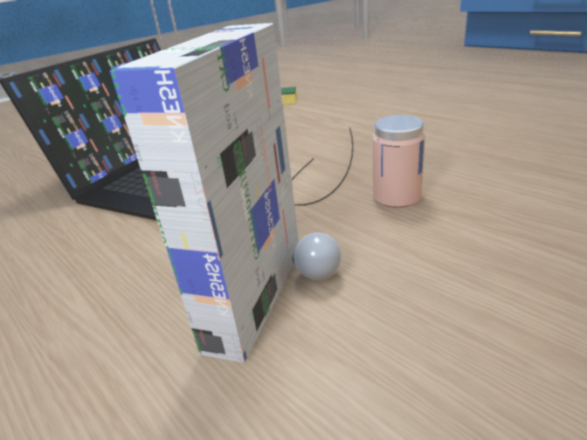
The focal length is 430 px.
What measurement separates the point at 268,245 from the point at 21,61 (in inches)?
101.67

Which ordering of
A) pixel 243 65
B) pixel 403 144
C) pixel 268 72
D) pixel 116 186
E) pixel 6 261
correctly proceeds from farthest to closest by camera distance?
pixel 116 186 → pixel 6 261 → pixel 403 144 → pixel 268 72 → pixel 243 65

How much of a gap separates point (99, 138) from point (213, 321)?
556 mm

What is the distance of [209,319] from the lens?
399 mm

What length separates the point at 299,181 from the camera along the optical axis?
0.752 metres

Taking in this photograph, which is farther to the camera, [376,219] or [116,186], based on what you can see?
[116,186]

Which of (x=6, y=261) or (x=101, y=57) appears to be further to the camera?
(x=101, y=57)

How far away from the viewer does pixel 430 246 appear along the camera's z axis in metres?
0.549

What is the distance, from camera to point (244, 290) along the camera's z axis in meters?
0.405

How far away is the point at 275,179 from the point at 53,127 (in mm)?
491

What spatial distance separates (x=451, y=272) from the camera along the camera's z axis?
1.643 feet

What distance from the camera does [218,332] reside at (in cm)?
40.5

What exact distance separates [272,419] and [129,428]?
124 mm

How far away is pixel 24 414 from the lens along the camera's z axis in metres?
0.397

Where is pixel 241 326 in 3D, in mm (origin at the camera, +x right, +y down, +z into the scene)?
(-49, 101, 405)

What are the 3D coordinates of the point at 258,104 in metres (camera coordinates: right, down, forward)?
(-0.033, -0.110, 0.405)

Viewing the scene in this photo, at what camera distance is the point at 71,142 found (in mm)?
761
